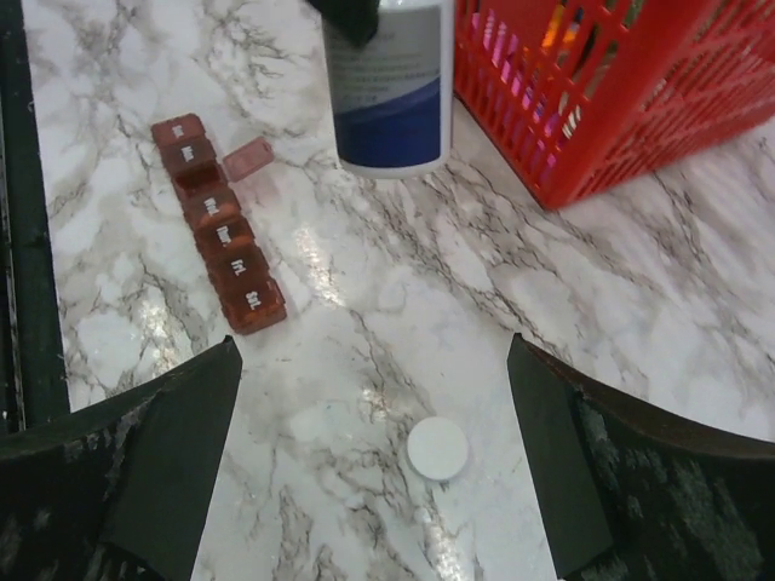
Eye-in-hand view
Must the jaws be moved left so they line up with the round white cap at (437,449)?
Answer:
no
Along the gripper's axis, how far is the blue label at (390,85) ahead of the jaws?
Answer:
8.9 cm
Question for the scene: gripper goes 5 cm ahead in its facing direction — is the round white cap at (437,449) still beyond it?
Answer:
no
